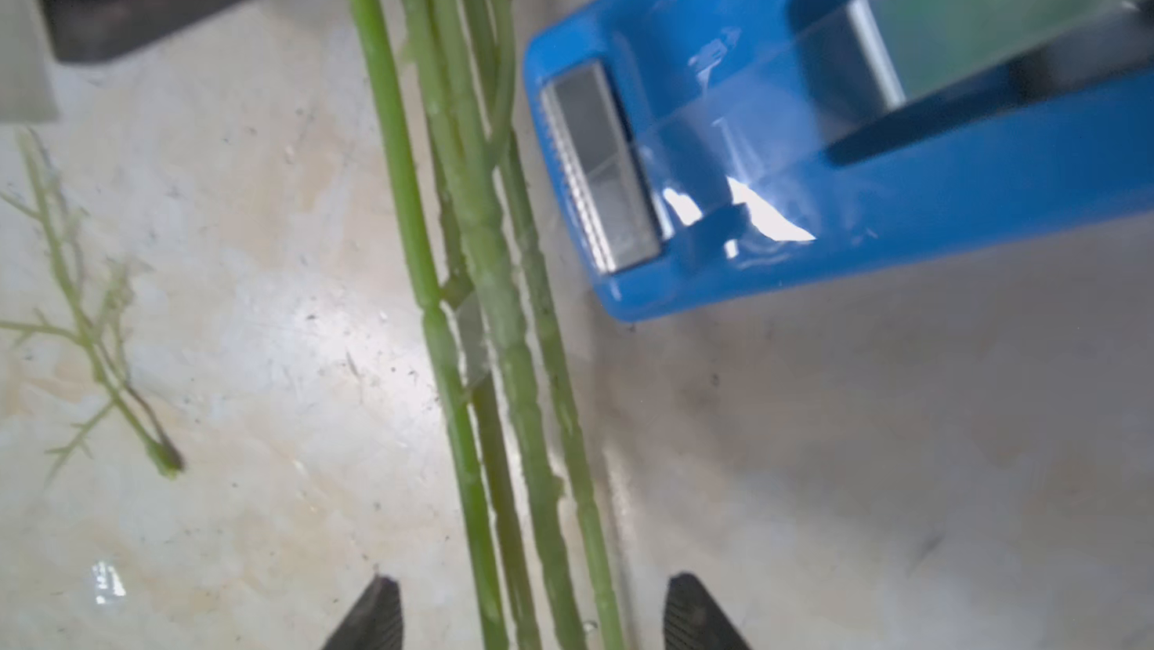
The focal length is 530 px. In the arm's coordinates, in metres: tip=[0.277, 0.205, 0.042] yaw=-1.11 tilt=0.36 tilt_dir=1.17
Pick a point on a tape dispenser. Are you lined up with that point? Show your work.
Tape dispenser: at (932, 212)
Where the gripper would land: (569, 483)
Gap right in the picture ~ 0.051 m
Gap up in the picture ~ 0.063 m
Picture right, in the arm's axes = (cos(yaw), sin(yaw)) = (cos(-1.11), sin(-1.11)) = (0.445, -0.896)
Picture up, in the arm's axes = (-sin(yaw), cos(yaw)) = (0.896, 0.445)
Move = gap right * picture right + gap up * picture up = 0.051 * (0.445, -0.896) + 0.063 * (0.896, 0.445) = (0.079, -0.018) m
Target = tip + move = (0.277, 0.205) + (0.079, -0.018) = (0.356, 0.187) m
Distance to move = sqrt(0.079**2 + (-0.018)**2) = 0.081 m
Lined up (within 0.02 m)? 0.081 >= 0.02, so no
